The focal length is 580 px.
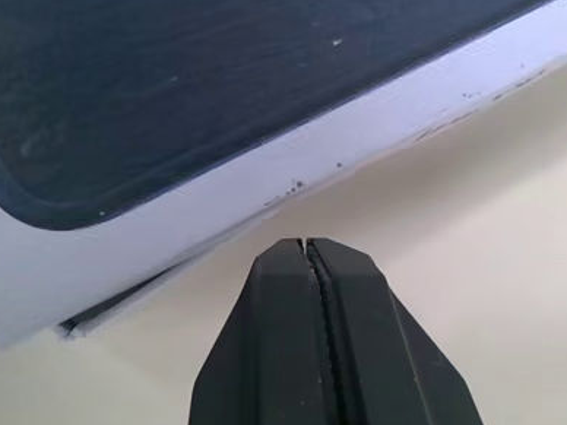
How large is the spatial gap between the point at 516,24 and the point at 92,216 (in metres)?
0.086

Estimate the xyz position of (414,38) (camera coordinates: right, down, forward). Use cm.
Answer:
(2.4, -3.2, 10.8)

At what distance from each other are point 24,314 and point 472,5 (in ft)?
0.319

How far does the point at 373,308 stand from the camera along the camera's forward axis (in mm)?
73

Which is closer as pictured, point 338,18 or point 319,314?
point 319,314

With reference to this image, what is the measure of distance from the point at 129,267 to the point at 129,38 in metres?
0.040

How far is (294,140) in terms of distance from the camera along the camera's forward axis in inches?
3.87

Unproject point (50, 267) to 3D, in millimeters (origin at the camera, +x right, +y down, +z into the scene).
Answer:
(-35, 8, 84)

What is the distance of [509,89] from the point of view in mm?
110

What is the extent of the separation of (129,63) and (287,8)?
0.030 metres

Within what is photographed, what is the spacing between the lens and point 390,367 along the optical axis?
0.218ft

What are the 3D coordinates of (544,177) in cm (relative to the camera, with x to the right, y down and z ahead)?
(6.9, -0.9, 15.5)

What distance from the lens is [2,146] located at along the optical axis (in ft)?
0.293

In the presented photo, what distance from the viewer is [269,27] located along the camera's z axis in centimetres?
10.2

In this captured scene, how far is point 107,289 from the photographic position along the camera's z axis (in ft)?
0.278

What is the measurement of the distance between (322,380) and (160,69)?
0.194 ft

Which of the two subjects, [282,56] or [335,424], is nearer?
[335,424]

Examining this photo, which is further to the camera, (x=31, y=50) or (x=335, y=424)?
(x=31, y=50)

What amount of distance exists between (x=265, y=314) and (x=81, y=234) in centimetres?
3.3

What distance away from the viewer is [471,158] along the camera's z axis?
0.152m

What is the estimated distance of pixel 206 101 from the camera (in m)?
0.097
